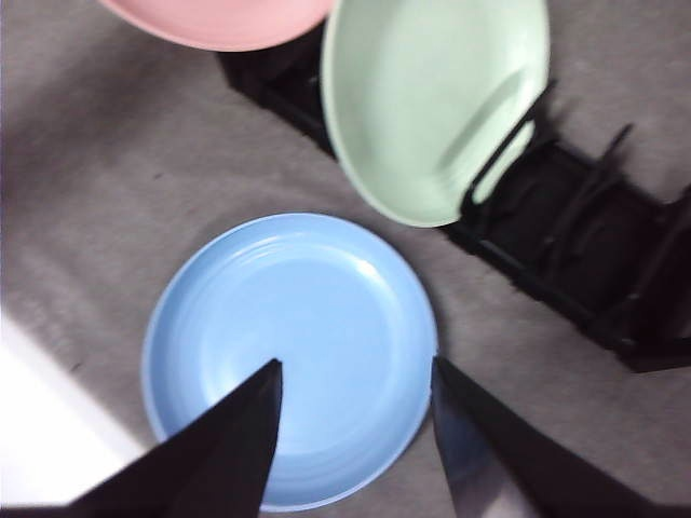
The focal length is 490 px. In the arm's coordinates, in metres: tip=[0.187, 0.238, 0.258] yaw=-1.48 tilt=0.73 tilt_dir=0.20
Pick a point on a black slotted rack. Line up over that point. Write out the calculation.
Black slotted rack: pixel (583, 239)
Spot straight below the gripper: (384, 414)
Error right in the image ≈ 0.150 m
Error up in the image ≈ 0.126 m
Image right, in the arm's axes = (cos(yaw), sin(yaw)) = (cos(-1.48), sin(-1.48)) = (0.091, -0.996)
Image up, in the arm's axes = (-sin(yaw), cos(yaw)) = (0.996, 0.091)
Move = error right × image right + error up × image up = 0.150 × (0.091, -0.996) + 0.126 × (0.996, 0.091) = (0.139, -0.138) m
Target = tip + move = (0.187, 0.238) + (0.139, -0.138) = (0.326, 0.100) m
Length of the move = √(0.139² + (-0.138)²) = 0.196 m
Lined up already (within 0.02 m)? 0.196 ≥ 0.02, so no
